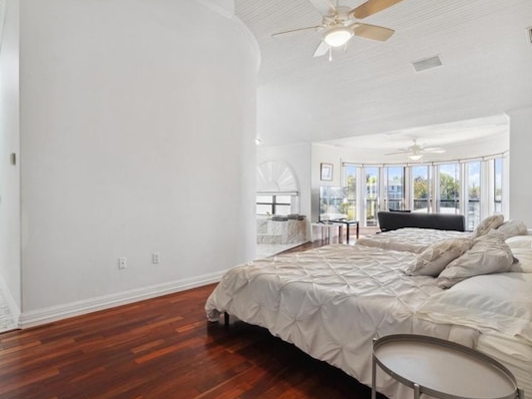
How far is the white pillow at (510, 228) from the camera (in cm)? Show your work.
Edge pixels: (497, 231), (526, 225)
True size: about 32.9 cm
Size in the image = sqrt((526 - 497)^2 + (231 - 225)^2) = 30 px
Focal length: about 310 px
Depth = focal length * true size / size in the image = 310 * 32.9 / 30 = 340.0 cm
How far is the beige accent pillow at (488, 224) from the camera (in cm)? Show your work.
Edge pixels: (473, 232), (504, 217)
True size: about 39.3 cm
Size in the image = sqrt((504 - 473)^2 + (232 - 217)^2) = 34 px
Depth = focal length * true size / size in the image = 310 * 39.3 / 34 = 358.3 cm
